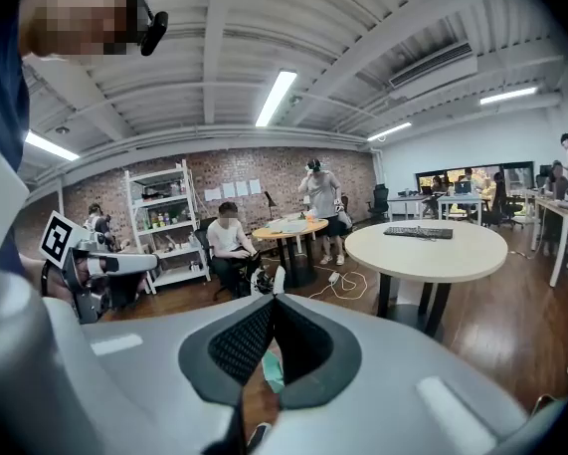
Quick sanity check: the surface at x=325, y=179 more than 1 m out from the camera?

yes

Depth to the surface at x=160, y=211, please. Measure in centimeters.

221.7 cm

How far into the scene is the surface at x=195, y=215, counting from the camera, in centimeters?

230.2 cm

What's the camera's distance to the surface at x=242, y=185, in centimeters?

289.8 cm

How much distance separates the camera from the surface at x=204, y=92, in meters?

1.315 m

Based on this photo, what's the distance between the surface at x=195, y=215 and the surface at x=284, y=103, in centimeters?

267.2 cm

